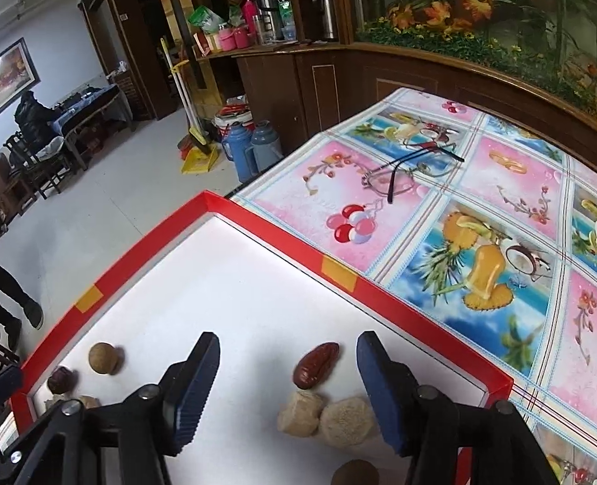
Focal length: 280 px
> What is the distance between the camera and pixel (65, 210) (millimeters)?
1981 mm.
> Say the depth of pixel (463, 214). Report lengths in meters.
0.222 m.
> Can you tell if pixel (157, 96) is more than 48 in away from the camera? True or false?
True.
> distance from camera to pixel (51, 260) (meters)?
1.535 m.
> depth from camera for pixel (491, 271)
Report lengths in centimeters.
18.0 cm.
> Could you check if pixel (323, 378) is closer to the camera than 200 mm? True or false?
True.
